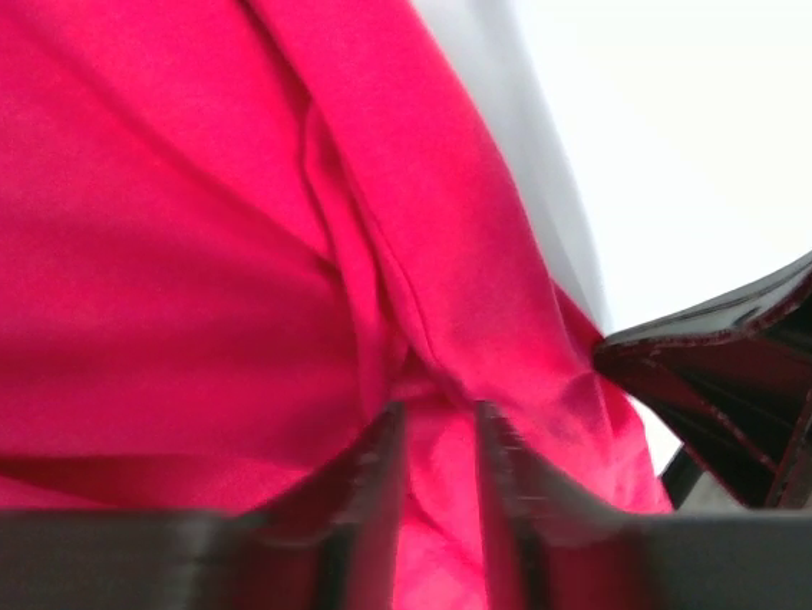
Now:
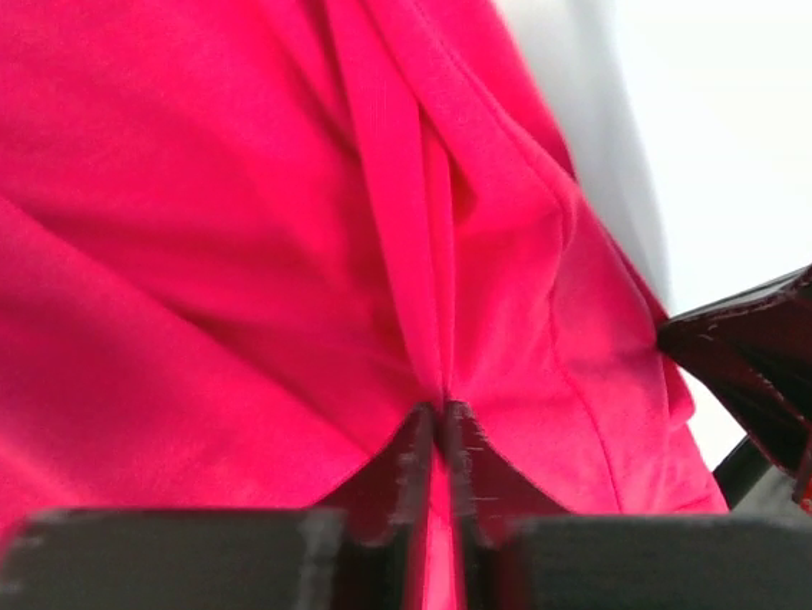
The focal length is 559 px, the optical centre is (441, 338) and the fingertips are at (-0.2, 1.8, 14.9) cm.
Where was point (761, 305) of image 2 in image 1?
[712, 339]
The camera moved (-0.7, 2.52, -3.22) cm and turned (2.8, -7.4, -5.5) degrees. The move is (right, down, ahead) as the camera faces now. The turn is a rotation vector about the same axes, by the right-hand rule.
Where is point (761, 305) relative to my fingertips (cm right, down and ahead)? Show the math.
In image 1: (712, 339)
Lens distortion: small
With the camera's turn undone = (712, 339) rotated by (-2.8, 7.4, 5.5) degrees = (806, 399)
Disparity in y = 399 - 305 = 94 px
Pixels from centre = 399 - 338 = 61 px
Depth = (focal length * move down - pixels from centre * move ahead) / disparity = (559 * 2.52 - 61 * (-3.22)) / 94 = (1408.68 - (-196.42)) / 94 = 1605.1 / 94 = 17.1 cm
Right of the camera = (x - centre x) * depth / focal length = (761 - 441) * 17.1 / 559 = 9.8 cm
Down from the camera = (y - centre y) * depth / focal length = (305 - 338) * 17.1 / 559 = -1.0 cm
From the fingertips = (right, down, depth) - fingertips = (9.8, -1.0, 17.1) - (-0.2, 1.8, 14.9) = (10.0, -2.8, 2.2) cm
Would closing now pinch that exact spot? no
